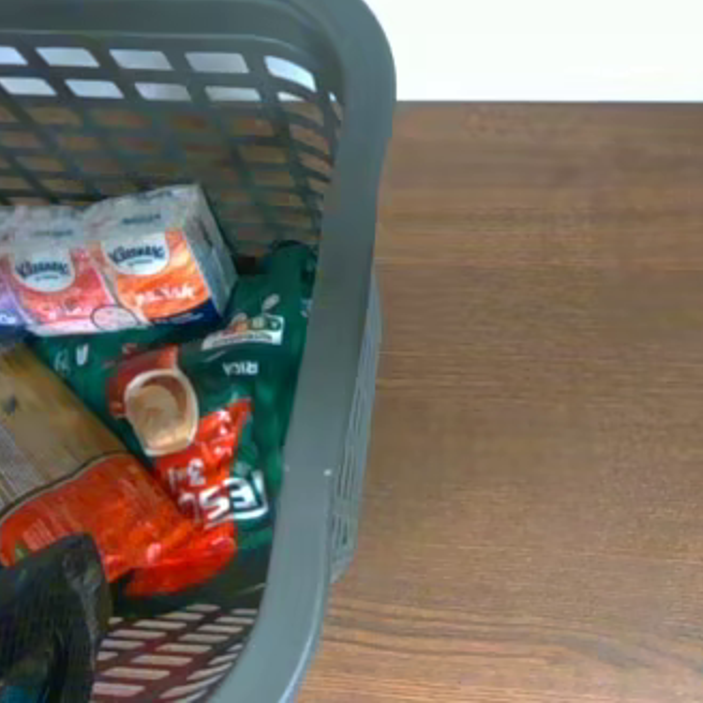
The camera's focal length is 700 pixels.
Teleop question: on the wrist feed, do I drive up or down to aim at the basket near (101, 73)? -> Should be up.
Determine the axial distance between the fingertips and the basket near (101, 73). -> Still 27.4 centimetres.
Which way to the basket near (101, 73) from the tool tip, left or right? -> I'd say left.
